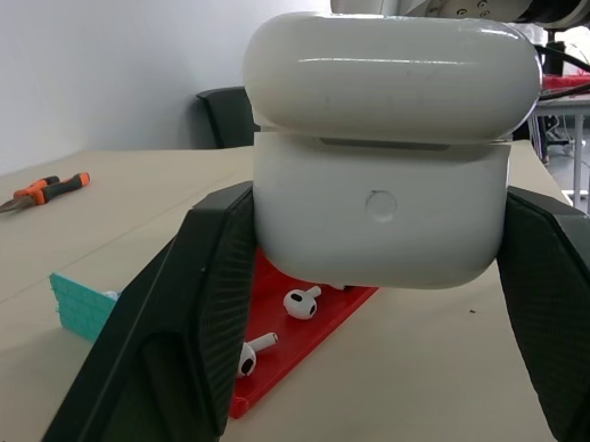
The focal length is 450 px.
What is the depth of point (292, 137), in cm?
8.6
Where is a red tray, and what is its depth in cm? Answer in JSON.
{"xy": [301, 336], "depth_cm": 26.1}
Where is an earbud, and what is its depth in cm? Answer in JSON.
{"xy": [301, 305], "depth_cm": 26.9}
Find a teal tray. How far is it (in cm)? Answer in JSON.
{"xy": [83, 308], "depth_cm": 28.6}
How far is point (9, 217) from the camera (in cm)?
58.5
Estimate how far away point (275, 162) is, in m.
0.087
